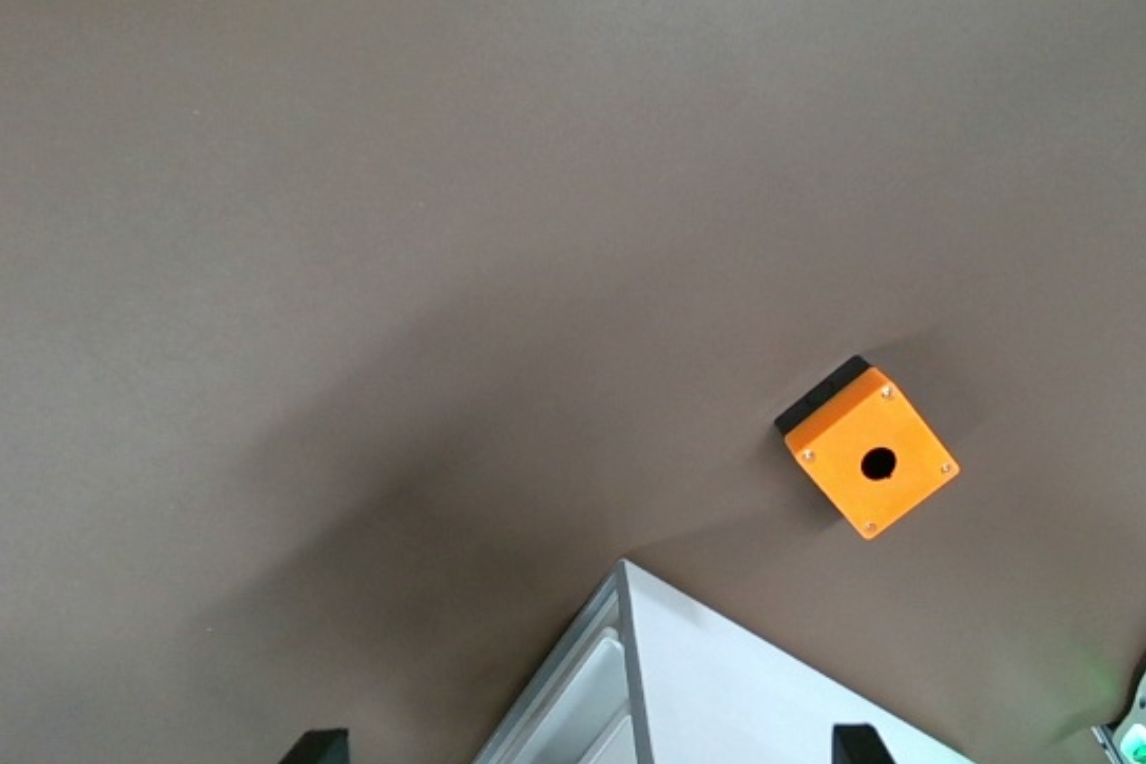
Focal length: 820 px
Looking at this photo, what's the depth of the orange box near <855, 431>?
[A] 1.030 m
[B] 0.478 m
B
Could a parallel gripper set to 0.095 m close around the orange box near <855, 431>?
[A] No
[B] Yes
B
